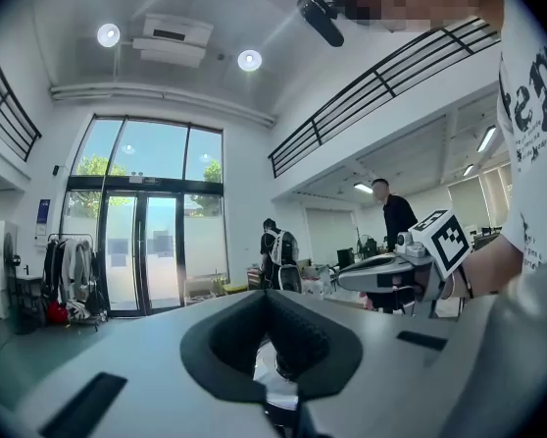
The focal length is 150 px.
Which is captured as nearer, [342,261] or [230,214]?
[230,214]

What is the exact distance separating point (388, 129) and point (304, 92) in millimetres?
2844

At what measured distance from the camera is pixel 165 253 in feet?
9.787

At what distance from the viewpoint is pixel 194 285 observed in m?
2.673

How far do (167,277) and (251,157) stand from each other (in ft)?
13.709

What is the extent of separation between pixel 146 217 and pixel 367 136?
16.657 ft

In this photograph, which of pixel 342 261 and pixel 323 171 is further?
pixel 342 261

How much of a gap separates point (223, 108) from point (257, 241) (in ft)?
13.895

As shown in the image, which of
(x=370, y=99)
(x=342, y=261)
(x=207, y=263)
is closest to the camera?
(x=370, y=99)

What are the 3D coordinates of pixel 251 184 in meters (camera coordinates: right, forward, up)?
(-0.661, 4.351, 1.055)

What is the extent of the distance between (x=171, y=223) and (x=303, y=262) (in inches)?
158.60

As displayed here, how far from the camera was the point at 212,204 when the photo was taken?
12.587 feet

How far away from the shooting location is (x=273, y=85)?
12.773ft

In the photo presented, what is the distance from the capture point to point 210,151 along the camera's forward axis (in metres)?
4.130

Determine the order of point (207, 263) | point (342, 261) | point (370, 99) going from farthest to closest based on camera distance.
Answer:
point (342, 261), point (207, 263), point (370, 99)

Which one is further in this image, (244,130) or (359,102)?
(244,130)

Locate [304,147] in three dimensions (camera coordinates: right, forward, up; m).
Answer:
(0.830, 3.679, 1.889)

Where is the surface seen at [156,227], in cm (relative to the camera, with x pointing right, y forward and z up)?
(-283.0, 298.6, -19.9)

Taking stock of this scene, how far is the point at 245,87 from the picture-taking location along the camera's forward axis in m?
3.919

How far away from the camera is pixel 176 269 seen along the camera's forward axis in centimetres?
302.3

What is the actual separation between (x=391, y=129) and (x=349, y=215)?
5504 mm

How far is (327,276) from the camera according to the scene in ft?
14.819

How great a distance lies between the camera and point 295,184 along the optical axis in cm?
387.0
